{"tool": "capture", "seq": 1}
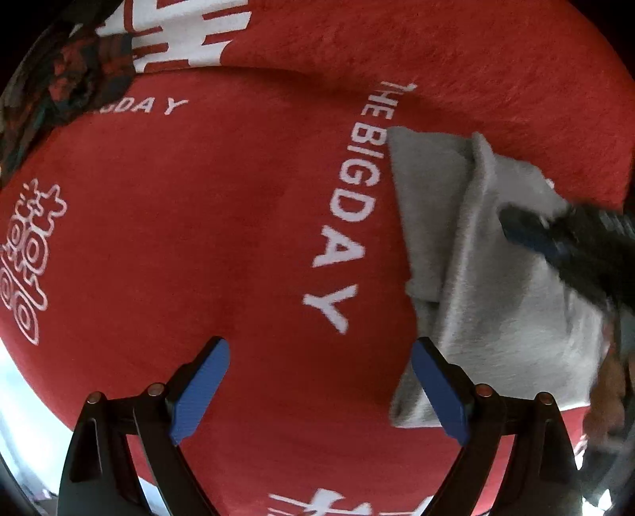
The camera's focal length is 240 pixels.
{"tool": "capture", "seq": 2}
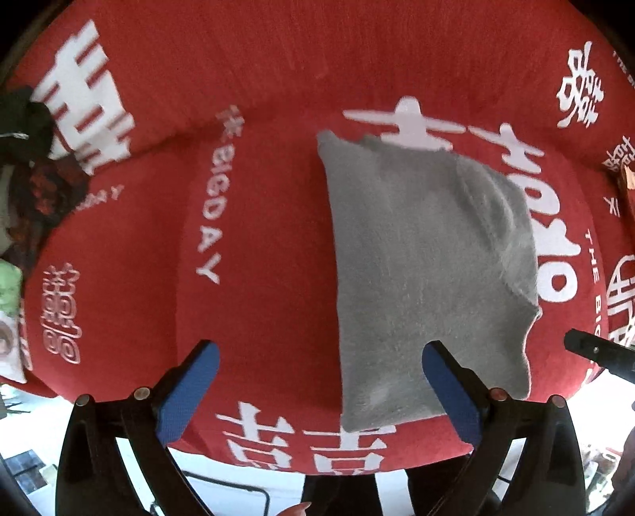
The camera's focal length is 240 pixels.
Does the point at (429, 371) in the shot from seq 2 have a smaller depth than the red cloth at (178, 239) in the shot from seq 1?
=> Yes
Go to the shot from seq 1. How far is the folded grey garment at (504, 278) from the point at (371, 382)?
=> 5.1 inches
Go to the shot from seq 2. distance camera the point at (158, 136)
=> 10.2 inches
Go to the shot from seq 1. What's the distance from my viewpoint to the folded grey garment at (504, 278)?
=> 5.9 inches
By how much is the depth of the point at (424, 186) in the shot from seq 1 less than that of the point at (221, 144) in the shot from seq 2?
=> 4.9 inches
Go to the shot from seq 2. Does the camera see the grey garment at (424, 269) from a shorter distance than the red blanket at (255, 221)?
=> Yes
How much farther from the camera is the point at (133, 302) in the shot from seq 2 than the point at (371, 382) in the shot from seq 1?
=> 3.9 inches
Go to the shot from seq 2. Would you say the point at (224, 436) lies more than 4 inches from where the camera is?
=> Yes
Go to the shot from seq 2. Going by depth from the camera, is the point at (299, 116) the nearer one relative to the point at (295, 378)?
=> No
